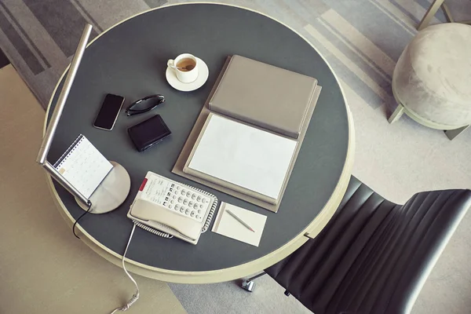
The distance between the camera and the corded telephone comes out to 5 ft.
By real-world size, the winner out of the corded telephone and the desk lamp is the desk lamp.
